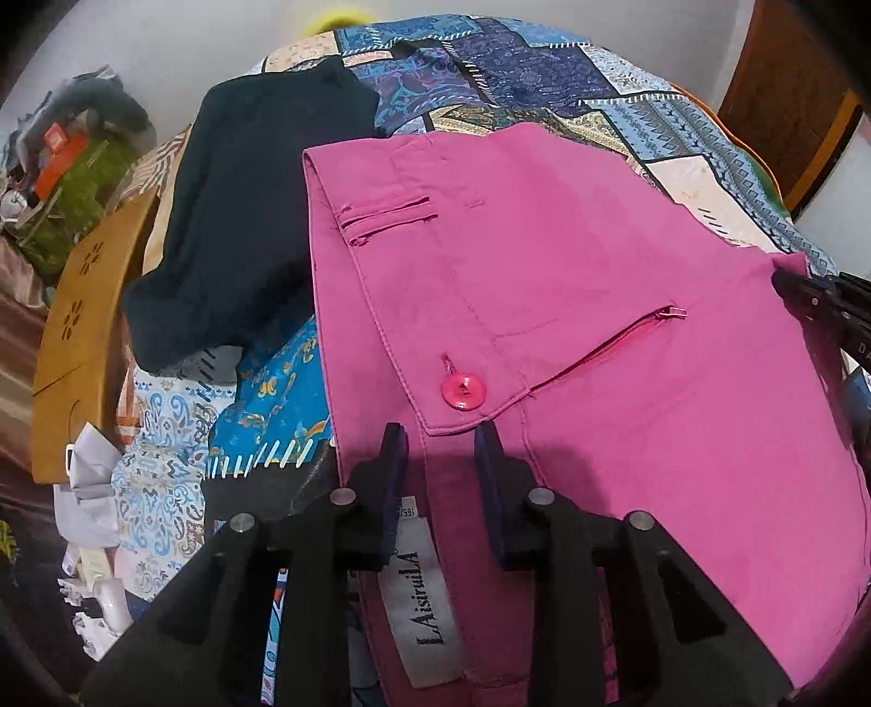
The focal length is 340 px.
[request] Would you mind estimating how wide the pink button at (463,390) is, in millimeters? No need to be exact.
[reply] That'd be about 16 mm.
[request] i need the depth for the patchwork bedspread at (545,71)
I need it in millimeters. No need to be exact.
[reply] Its depth is about 345 mm.
[request] Which of the two, the pink button at (463,390) or the white label at (425,626), is further from the camera?
[reply] Farther: the pink button
[request] What's the straight distance from the white label at (425,626) over to the dark navy garment at (245,218), in millimeters? No need to be exact.
[reply] I'd say 249 mm.
